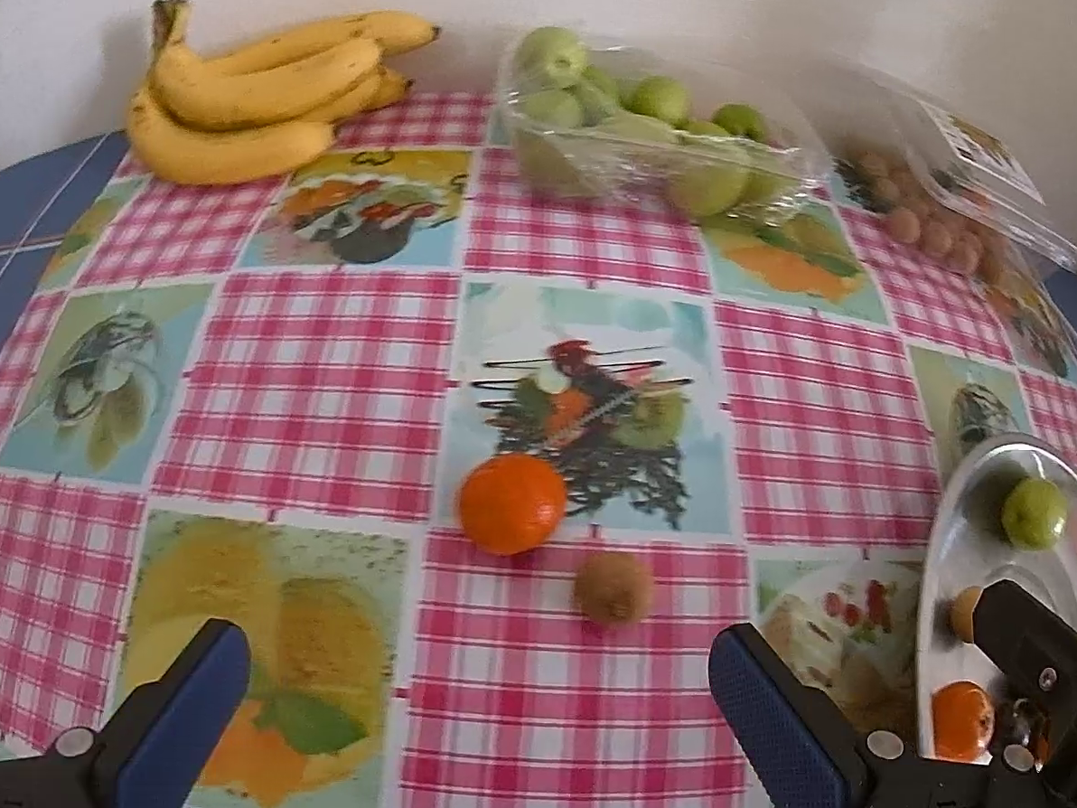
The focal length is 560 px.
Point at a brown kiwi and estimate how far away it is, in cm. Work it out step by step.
Pixel: (613, 587)
Opposite edges: (607, 627), (619, 552)
Size in pixels = √((619 − 607)² + (627 − 552)²) = 76 px
True size ≈ 2.5 cm
Depth = focal length × true size ÷ size in pixels = 560 × 2.5 ÷ 76 = 18.4 cm
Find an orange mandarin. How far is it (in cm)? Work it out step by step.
Pixel: (513, 503)
Opposite edges: (456, 504), (566, 504)
Size in pixels = 566 − 456 = 110 px
True size ≈ 3.6 cm
Depth = focal length × true size ÷ size in pixels = 560 × 3.6 ÷ 110 = 18.3 cm
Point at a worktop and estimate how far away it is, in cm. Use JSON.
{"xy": [322, 404], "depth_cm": 22.7}
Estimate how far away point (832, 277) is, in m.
0.256
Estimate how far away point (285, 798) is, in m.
0.160
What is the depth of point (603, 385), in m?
0.229
